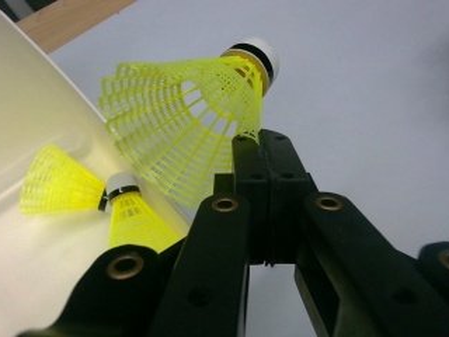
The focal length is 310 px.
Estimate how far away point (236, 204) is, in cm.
7.8
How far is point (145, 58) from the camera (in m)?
0.368
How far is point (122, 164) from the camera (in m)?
0.304
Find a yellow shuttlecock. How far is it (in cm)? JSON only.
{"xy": [62, 188], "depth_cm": 25.4}
